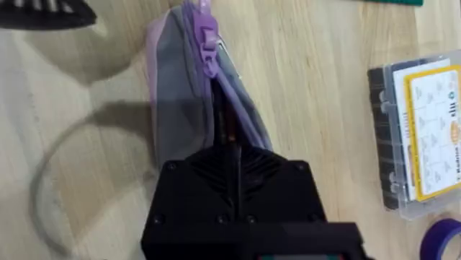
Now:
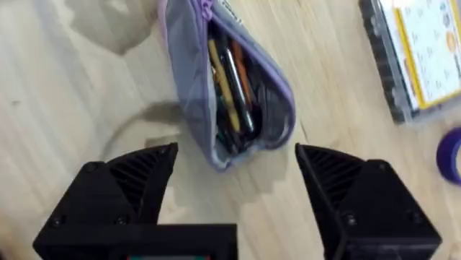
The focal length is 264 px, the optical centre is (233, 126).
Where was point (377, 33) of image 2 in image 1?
[383, 110]
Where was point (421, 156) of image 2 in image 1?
[407, 246]
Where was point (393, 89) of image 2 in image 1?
[392, 173]
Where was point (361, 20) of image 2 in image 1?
[367, 91]
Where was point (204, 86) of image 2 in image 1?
moved
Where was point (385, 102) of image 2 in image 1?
[379, 184]
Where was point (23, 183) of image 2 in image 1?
out of view
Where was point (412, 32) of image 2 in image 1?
[420, 118]
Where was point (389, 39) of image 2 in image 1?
[396, 120]
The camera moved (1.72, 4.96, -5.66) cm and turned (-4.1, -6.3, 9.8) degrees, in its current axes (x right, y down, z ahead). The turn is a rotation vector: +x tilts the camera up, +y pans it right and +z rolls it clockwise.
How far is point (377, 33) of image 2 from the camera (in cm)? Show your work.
Same point in image 1: (383, 110)
Lens distortion: small
With the camera's turn undone = (383, 110) rotated by (4.1, 6.3, -9.8) degrees = (419, 59)
Disparity in x = 419 - 377 = 42 px
Pixels from centre = 419 - 233 = 186 px
Depth = (focal length * move right - pixels from centre * move ahead) / disparity = (264 * 1.72 - 186 * (-5.66)) / 42 = (454.08 - (-1052.76)) / 42 = 1506.84 / 42 = 35.9 cm
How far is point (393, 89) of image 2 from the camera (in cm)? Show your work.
Same point in image 1: (392, 173)
Lens distortion: small
With the camera's turn undone = (392, 173) rotated by (4.1, 6.3, -9.8) degrees = (438, 125)
Disparity in x = 438 - 393 = 45 px
Pixels from centre = 438 - 233 = 205 px
Depth = (focal length * move right - pixels from centre * move ahead) / disparity = (264 * 1.72 - 205 * (-5.66)) / 45 = (454.08 - (-1160.3)) / 45 = 1614.38 / 45 = 35.9 cm
